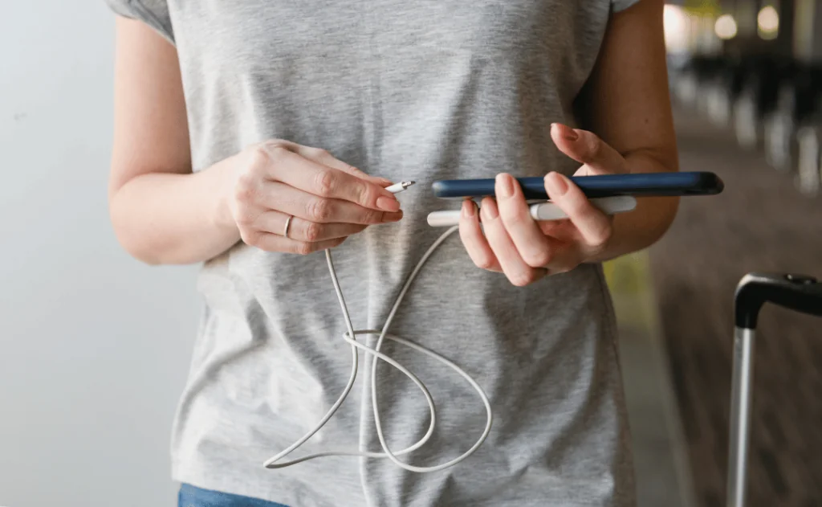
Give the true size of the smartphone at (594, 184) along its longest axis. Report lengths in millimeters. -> 149 millimetres
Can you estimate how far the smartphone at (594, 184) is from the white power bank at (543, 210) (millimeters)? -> 31 millimetres
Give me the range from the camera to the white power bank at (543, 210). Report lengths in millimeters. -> 654 millimetres
